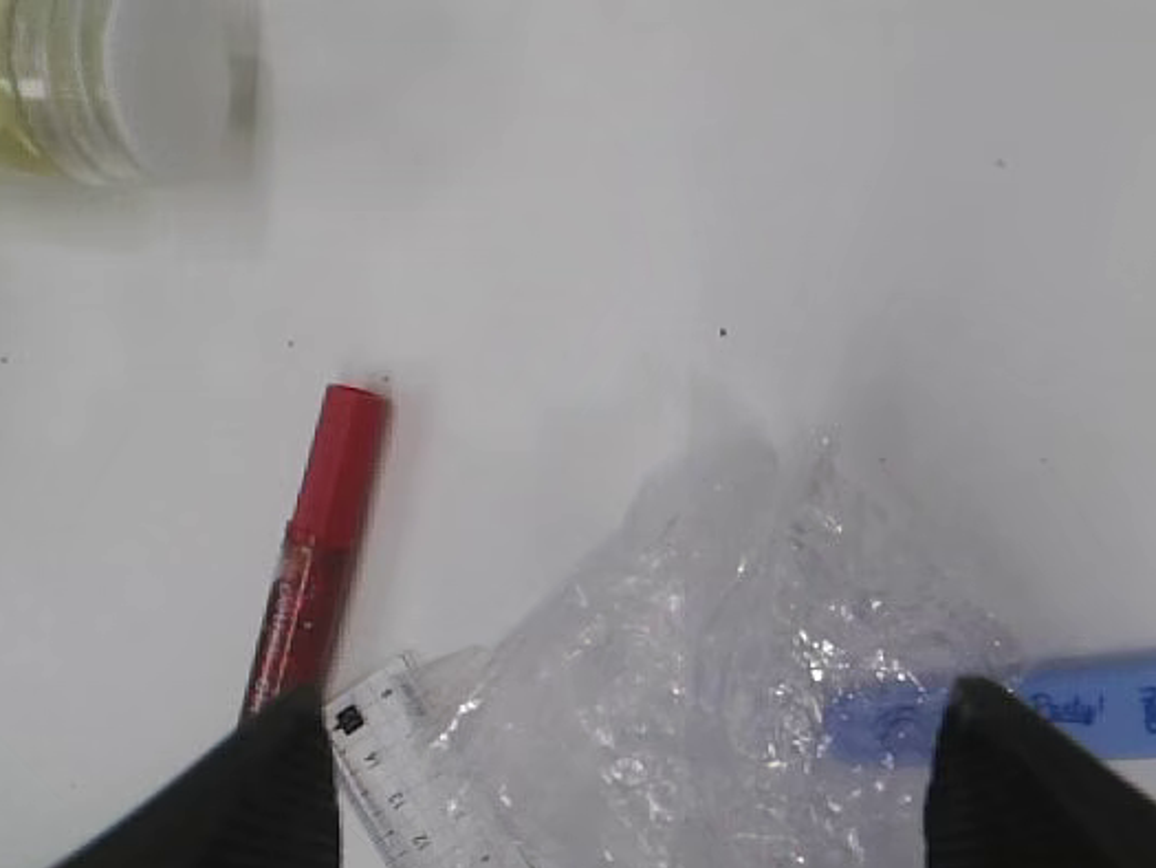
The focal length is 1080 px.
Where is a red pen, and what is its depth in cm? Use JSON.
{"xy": [313, 562], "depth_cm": 22.0}
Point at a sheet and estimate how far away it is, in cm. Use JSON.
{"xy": [740, 725], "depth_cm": 21.8}
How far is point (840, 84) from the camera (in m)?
0.20
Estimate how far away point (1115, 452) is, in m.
0.20
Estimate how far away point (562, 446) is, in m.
0.22
